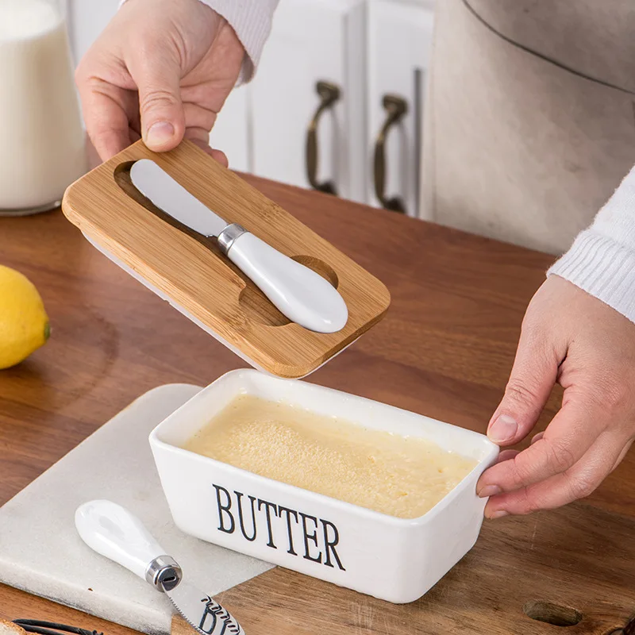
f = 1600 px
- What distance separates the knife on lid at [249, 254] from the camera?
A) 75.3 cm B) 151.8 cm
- A
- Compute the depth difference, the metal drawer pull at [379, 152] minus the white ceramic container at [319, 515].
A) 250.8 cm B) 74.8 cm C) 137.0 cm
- B
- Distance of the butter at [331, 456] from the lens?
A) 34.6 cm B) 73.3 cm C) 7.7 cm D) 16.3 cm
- B
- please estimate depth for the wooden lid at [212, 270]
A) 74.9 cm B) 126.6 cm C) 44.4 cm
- A
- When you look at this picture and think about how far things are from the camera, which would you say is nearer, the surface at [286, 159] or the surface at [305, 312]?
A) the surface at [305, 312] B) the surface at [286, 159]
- A
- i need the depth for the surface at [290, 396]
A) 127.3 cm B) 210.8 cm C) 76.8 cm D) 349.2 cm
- C
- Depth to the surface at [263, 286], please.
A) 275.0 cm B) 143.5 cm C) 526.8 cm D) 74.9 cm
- D
